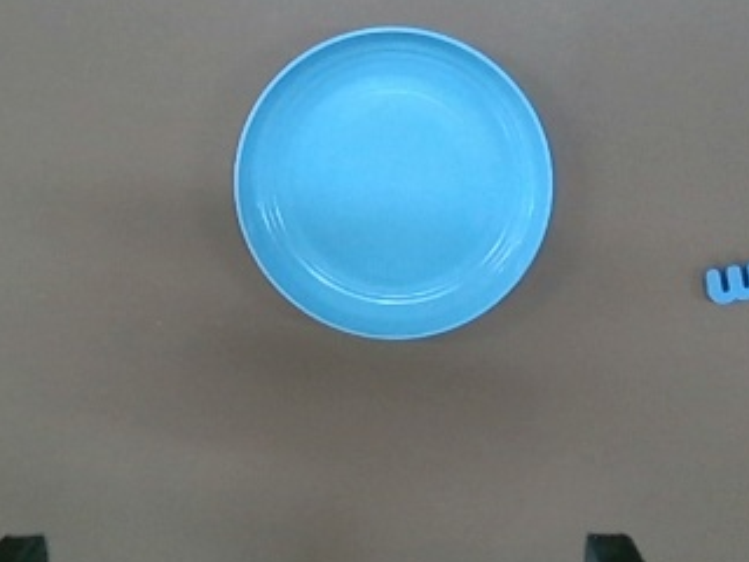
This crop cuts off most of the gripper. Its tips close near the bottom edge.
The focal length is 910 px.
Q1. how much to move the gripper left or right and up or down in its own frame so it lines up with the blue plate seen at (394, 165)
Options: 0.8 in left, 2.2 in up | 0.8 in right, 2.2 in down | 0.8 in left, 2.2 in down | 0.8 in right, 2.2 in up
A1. 0.8 in right, 2.2 in up

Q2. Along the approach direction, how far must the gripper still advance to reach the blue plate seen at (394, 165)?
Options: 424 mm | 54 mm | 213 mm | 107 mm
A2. 424 mm

